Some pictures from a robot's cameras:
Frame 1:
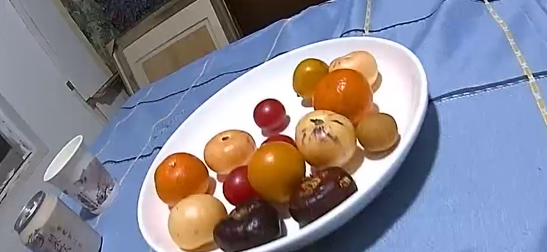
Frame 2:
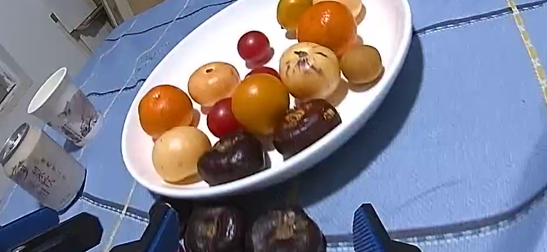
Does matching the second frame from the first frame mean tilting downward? yes
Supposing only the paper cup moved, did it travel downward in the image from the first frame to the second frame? no
